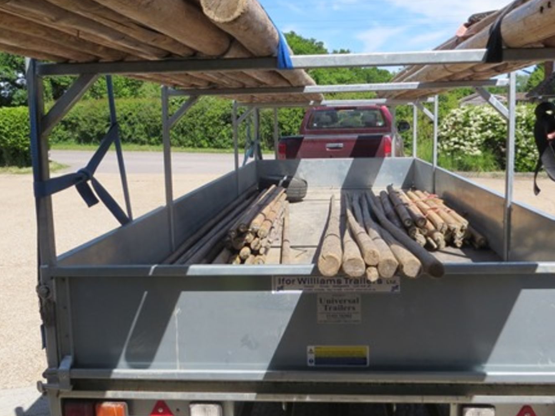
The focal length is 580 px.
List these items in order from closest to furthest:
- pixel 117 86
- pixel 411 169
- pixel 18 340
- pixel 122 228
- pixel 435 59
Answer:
pixel 435 59, pixel 122 228, pixel 18 340, pixel 411 169, pixel 117 86

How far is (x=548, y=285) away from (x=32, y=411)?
3721 millimetres

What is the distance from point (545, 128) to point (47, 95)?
38.0m

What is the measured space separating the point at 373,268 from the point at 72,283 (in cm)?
127

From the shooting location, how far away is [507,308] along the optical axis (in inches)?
91.0

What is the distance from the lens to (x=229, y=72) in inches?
139

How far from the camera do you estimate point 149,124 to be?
115 ft

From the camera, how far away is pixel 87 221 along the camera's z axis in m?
11.4

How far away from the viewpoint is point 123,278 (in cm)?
242

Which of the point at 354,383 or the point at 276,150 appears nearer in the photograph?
the point at 354,383

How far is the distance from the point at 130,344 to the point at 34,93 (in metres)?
1.19

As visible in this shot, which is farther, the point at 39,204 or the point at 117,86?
the point at 117,86

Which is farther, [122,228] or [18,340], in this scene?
[18,340]

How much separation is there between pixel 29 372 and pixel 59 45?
11.5 ft

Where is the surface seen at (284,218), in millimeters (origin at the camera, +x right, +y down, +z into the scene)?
(66, 95, 5410)

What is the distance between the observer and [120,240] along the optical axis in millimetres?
3393

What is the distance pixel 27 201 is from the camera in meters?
15.0

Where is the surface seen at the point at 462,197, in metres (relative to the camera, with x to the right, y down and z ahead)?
(1.70, -0.09, 5.34)

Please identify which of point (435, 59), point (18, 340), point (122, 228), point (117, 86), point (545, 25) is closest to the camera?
point (545, 25)

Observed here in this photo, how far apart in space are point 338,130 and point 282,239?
6487 millimetres

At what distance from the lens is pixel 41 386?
2525mm

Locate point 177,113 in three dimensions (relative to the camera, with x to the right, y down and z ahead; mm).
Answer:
(-736, -698, 4278)

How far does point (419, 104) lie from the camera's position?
26.4ft
